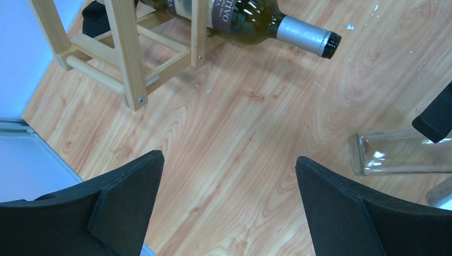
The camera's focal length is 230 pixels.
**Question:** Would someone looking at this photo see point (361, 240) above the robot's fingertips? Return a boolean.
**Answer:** false

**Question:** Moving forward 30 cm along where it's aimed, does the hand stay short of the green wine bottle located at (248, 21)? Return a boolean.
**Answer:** false

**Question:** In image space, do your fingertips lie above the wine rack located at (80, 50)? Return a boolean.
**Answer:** false

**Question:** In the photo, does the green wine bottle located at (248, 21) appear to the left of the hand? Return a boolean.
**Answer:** false

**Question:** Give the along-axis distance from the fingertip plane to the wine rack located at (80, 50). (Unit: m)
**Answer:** 0.155 m

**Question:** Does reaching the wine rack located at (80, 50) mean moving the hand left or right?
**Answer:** left

